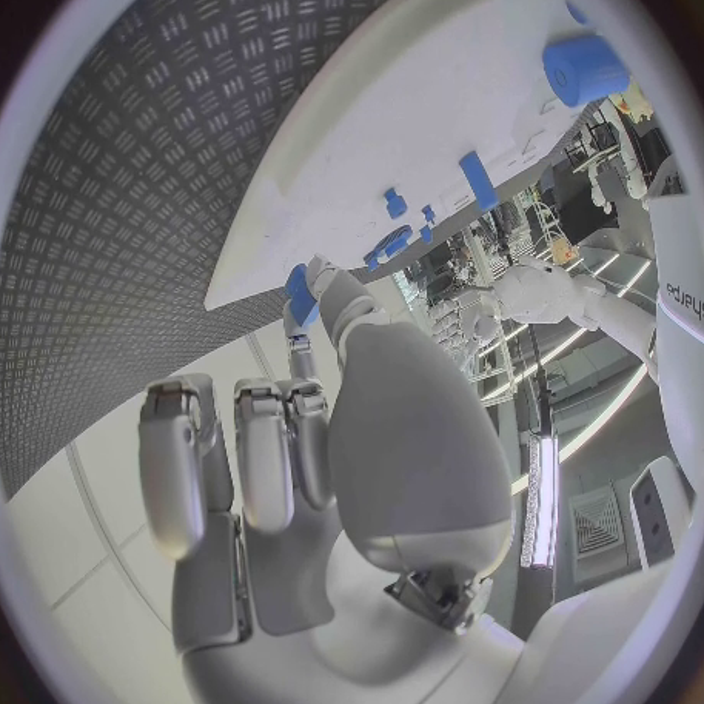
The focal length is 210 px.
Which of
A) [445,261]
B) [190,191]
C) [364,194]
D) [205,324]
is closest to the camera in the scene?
[190,191]

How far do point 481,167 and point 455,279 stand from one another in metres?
2.036

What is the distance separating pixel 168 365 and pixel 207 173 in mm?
211

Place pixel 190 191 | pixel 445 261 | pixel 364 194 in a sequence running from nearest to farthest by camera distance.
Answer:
pixel 190 191, pixel 364 194, pixel 445 261

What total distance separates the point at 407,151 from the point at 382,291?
1.307 m

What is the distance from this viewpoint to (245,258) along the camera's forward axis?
122 millimetres

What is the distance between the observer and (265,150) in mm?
68

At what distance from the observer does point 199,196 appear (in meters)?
0.065

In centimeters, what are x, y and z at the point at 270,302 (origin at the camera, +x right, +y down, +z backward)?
(-10.1, -4.9, -24.4)

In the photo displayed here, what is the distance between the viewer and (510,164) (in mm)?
179

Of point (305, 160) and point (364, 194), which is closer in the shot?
point (305, 160)

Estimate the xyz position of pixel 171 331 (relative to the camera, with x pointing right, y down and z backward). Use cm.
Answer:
(-15.5, -1.4, -13.9)

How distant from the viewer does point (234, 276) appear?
0.439 ft

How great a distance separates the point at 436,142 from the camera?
9.2 cm

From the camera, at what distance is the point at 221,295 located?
0.144 metres

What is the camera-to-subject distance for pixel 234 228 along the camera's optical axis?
9.5 cm

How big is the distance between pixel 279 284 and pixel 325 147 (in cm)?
14.8

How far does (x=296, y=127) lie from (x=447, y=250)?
6.701ft

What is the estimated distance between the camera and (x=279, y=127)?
62 millimetres

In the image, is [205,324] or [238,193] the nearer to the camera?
[238,193]

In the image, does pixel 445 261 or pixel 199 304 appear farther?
pixel 445 261

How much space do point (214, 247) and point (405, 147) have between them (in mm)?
115

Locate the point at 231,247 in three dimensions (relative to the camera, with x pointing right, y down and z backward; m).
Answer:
(-0.070, -0.049, -0.104)
